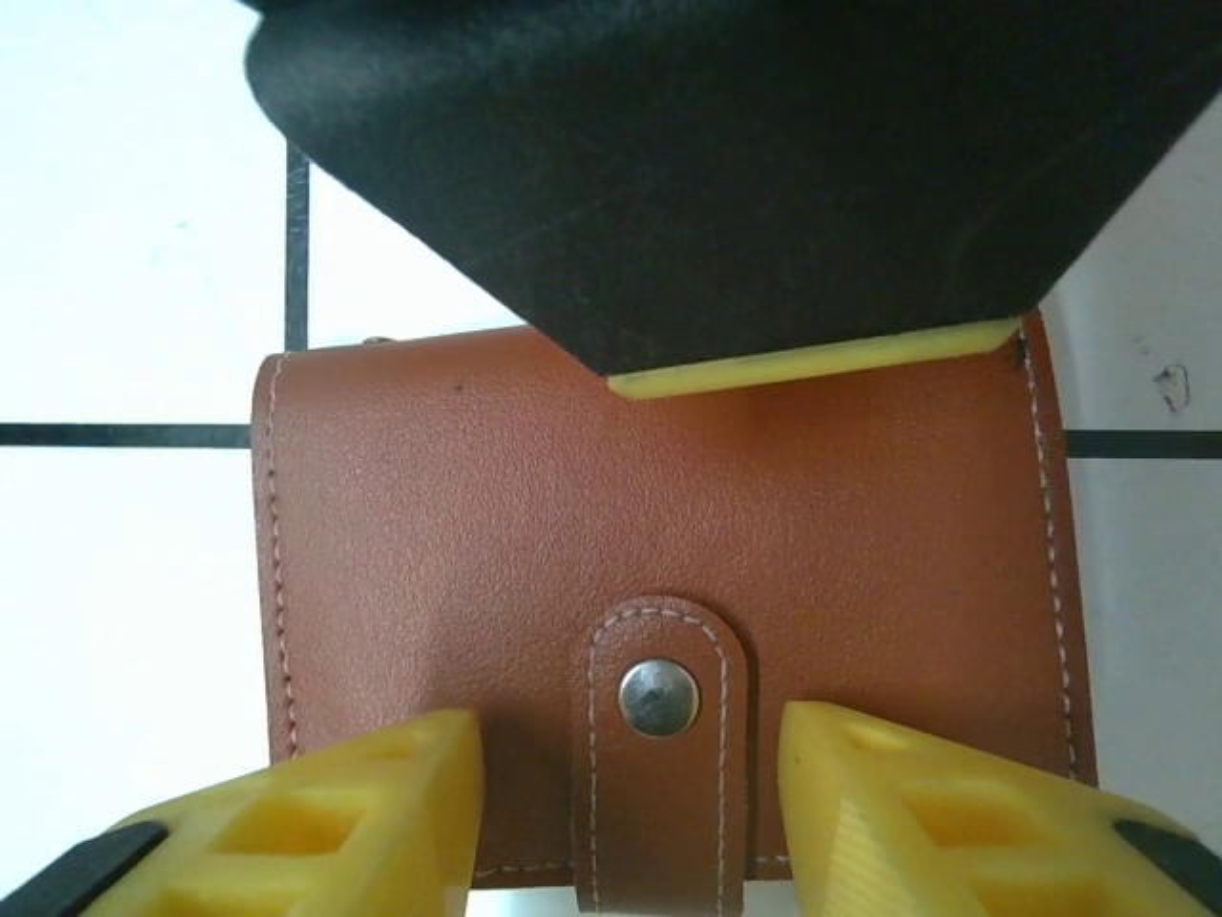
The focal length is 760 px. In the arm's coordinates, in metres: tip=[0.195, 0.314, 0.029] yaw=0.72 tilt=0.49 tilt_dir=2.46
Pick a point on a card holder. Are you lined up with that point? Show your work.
Card holder: pixel (573, 497)
Going straight down, the gripper lands at: (627, 745)
Offset right in the picture ~ -0.006 m
Offset up in the picture ~ 0.031 m
Picture right, in the arm's axes = (cos(yaw), sin(yaw)) = (cos(0.72), sin(0.72)) = (0.752, 0.659)
Picture up, in the arm's axes = (-sin(yaw), cos(yaw)) = (-0.659, 0.752)
Move = offset right * picture right + offset up * picture up = -0.006 * (0.752, 0.659) + 0.031 * (-0.659, 0.752) = (-0.025, 0.019) m
Goal = tip + move = (0.195, 0.314) + (-0.025, 0.019) = (0.170, 0.333) m
Length of the move = sqrt((-0.025)**2 + 0.019**2) = 0.031 m
Lined up (within 0.02 m)? 0.031 >= 0.02, so no
